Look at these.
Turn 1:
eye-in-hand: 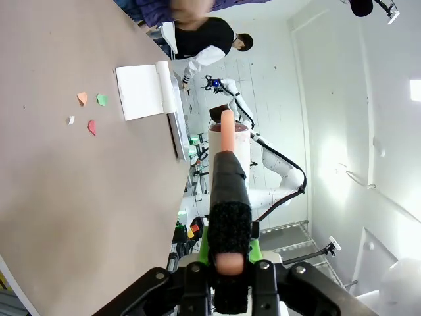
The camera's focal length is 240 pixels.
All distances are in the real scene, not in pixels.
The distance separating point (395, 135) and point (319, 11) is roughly 1.9 metres.
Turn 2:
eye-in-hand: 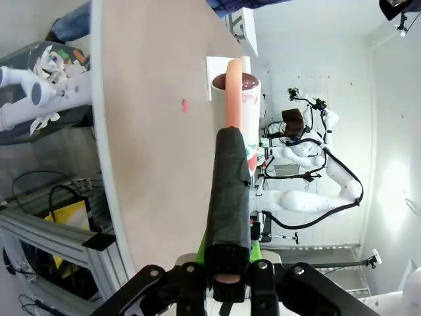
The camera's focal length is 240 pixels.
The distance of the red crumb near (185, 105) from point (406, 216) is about 3.2 metres.
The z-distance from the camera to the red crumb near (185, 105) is 0.4 metres.
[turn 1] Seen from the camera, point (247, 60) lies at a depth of 3.7 metres.
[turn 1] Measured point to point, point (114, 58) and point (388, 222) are 2.7 metres apart.
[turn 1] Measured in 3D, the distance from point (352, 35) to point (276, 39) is 1.7 metres.
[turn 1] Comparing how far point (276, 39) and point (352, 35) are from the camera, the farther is point (276, 39).
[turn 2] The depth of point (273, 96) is 3.8 metres.
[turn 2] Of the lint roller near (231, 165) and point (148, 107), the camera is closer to the lint roller near (231, 165).
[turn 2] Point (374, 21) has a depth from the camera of 2.5 metres.
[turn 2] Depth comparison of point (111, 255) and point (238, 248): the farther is point (111, 255).
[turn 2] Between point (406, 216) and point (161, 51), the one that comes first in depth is point (161, 51).
